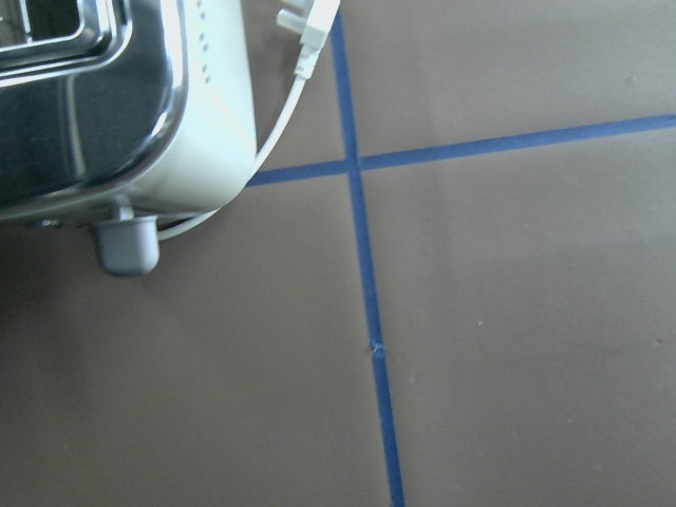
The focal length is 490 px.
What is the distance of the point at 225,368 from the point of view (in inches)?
14.03

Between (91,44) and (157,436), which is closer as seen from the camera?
(91,44)

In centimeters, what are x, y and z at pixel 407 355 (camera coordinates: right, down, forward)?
(5.0, 7.2, 35.6)

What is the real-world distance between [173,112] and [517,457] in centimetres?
33.0

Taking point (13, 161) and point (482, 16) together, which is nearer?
point (13, 161)

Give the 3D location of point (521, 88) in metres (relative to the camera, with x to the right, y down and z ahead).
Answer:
(0.130, -0.119, 0.349)

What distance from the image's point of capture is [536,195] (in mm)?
352

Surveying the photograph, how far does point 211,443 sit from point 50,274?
0.555ft

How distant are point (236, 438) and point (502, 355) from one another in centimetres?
20.3

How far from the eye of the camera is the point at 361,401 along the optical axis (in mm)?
357

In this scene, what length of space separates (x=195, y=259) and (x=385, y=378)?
162 mm

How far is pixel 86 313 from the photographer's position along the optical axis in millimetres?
355

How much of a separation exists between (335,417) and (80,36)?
0.284m

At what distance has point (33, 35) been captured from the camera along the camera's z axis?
7.92 inches

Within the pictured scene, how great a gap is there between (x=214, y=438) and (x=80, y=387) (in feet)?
0.343

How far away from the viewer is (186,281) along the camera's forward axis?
35.4cm

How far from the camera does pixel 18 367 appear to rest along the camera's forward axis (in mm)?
356

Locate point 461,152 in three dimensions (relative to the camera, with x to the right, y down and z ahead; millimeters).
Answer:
(87, -74, 351)

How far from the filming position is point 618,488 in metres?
0.359

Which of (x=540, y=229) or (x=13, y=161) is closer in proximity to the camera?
(x=13, y=161)

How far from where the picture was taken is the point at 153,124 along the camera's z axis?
0.172m
